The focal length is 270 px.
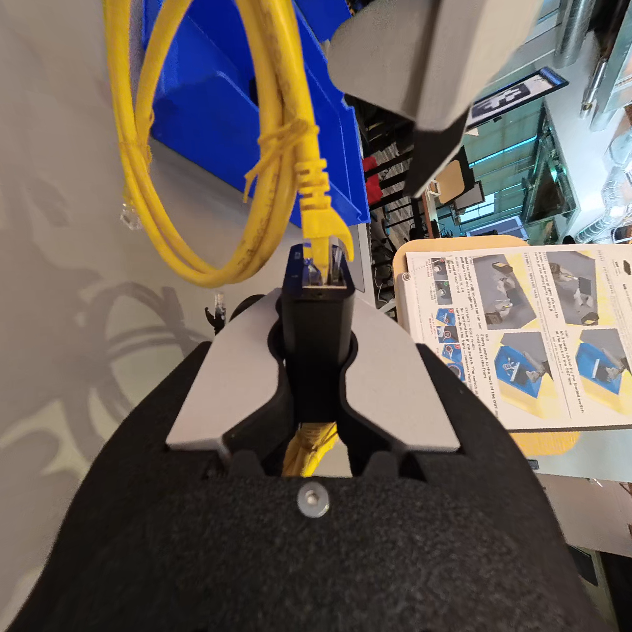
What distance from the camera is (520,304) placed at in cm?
42.0

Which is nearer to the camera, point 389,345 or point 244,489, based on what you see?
point 244,489

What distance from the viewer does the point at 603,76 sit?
357.7 centimetres

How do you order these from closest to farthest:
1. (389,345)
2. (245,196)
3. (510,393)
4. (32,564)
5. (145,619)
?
(145,619)
(389,345)
(245,196)
(32,564)
(510,393)

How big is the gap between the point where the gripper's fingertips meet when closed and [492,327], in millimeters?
387

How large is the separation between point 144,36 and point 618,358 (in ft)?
2.30

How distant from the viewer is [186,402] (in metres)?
0.07

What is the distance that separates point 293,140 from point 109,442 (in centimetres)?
8.5

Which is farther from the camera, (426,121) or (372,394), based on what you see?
(372,394)

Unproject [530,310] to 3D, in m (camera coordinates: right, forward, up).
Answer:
(0.337, 0.417, 0.009)

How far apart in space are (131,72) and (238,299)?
21.7 centimetres

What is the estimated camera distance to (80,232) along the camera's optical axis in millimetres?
185

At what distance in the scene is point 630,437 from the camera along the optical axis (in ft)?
12.84

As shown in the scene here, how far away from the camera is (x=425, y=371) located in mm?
82

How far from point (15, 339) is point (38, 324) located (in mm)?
13

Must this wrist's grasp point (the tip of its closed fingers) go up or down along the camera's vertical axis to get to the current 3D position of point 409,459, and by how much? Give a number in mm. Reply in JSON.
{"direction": "down", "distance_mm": 44}

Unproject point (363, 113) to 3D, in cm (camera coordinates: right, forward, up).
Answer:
(21.5, 120.4, 91.9)

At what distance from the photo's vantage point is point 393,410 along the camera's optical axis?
0.07 meters

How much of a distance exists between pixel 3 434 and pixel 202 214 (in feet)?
0.72

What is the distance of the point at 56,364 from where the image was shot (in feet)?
0.53

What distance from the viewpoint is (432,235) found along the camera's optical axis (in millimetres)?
2254

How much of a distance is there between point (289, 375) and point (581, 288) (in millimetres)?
553

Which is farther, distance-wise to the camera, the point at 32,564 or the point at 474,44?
the point at 32,564

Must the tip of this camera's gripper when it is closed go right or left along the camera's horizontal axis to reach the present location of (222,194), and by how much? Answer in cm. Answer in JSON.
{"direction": "left", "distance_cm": 10.7}

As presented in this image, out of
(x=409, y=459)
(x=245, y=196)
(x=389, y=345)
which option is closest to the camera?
(x=409, y=459)

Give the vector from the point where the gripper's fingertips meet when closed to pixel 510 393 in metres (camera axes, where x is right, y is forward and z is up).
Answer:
(0.285, 0.246, -0.125)

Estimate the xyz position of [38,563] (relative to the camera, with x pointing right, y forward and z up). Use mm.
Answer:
(-149, 143, -133)
